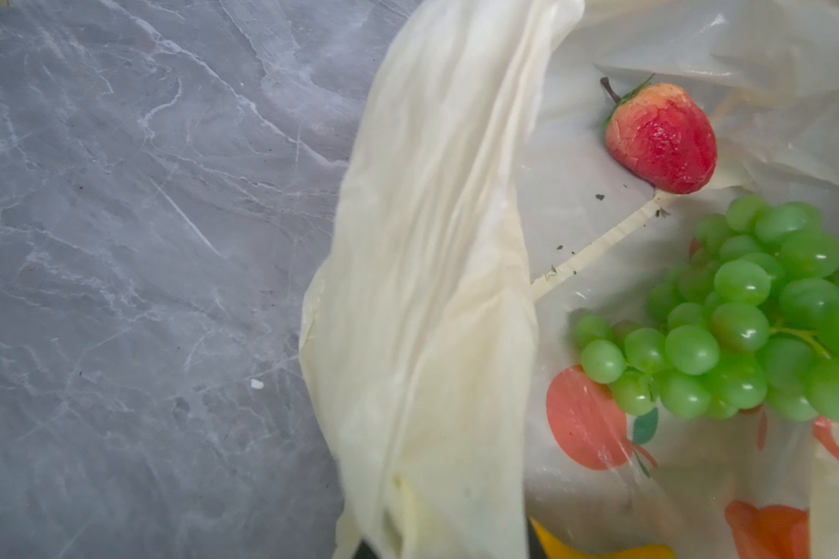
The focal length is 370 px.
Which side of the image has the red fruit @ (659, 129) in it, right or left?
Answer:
right
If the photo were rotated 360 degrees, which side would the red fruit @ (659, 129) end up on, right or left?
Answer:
right
